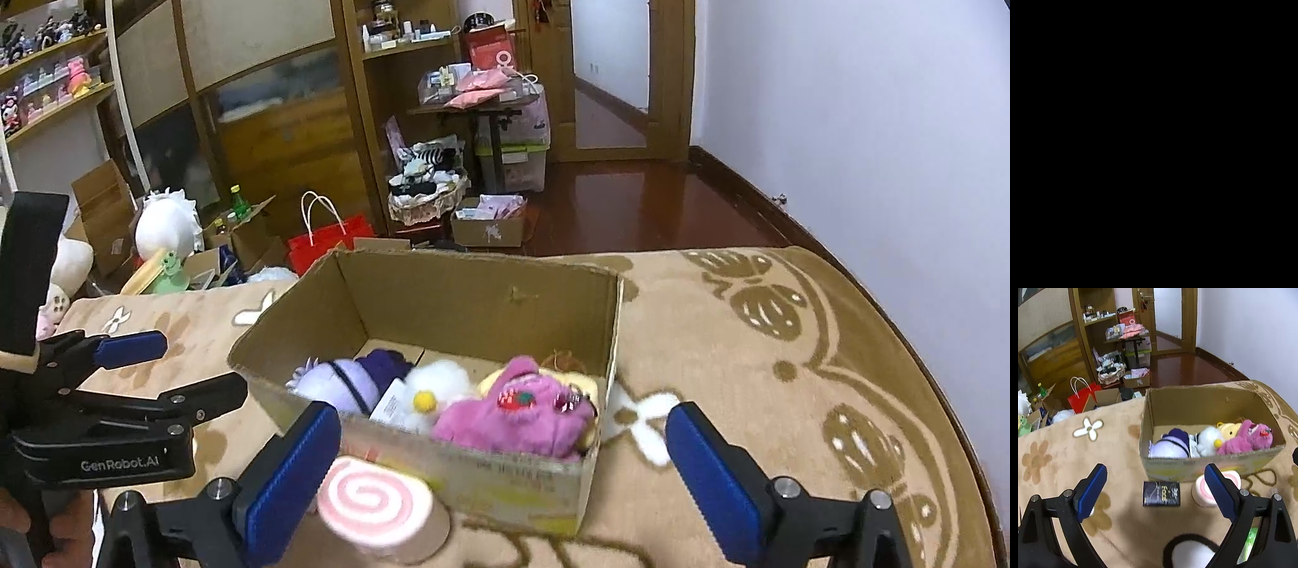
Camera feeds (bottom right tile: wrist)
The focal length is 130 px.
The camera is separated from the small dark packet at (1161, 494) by 8 in.
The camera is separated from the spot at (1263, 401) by 8 in.
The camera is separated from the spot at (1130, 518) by 8 in.
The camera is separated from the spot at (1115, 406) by 15 in.
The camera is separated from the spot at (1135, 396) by 38 in.
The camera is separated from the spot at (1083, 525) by 7 in.
